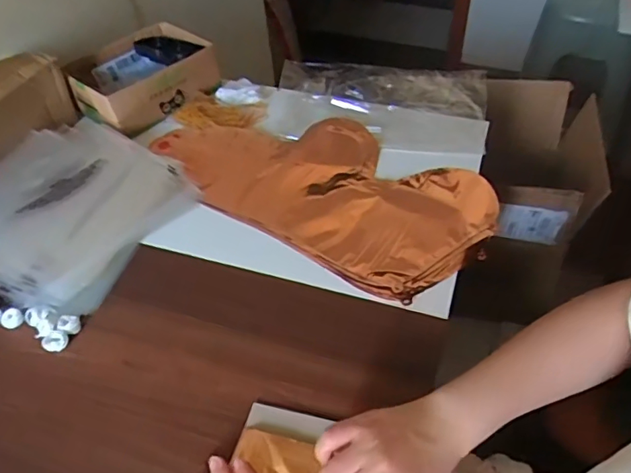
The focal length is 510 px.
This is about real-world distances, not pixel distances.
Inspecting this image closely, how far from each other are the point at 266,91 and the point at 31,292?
17.30 inches

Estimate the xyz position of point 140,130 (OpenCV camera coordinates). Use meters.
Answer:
(-0.248, -0.151, 0.735)

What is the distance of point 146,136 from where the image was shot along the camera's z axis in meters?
0.73

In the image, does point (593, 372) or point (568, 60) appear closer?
point (593, 372)

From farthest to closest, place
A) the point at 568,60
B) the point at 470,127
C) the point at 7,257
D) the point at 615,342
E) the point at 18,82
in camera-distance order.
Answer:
the point at 568,60 > the point at 470,127 > the point at 18,82 > the point at 7,257 > the point at 615,342

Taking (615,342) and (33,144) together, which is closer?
(615,342)

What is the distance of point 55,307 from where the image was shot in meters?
0.53

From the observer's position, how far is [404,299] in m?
0.52

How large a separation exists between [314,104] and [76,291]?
15.96 inches

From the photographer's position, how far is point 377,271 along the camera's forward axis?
0.55 meters

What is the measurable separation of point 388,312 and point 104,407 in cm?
28.0

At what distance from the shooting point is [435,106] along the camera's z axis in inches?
29.02

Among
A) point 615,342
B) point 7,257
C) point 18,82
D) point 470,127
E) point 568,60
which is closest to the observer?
point 615,342

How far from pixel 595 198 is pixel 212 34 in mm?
1687

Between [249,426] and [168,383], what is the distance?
0.307ft

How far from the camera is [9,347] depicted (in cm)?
50.9

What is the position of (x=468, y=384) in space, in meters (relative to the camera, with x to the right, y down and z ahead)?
(0.125, 0.121, 0.408)

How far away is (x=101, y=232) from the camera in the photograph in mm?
579

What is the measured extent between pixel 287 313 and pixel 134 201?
24.4 centimetres

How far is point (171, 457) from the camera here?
429 mm

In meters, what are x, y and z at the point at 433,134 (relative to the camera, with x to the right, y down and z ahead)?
(0.166, -0.143, 0.704)

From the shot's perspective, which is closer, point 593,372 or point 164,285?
point 593,372

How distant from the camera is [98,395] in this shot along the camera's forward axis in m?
0.47
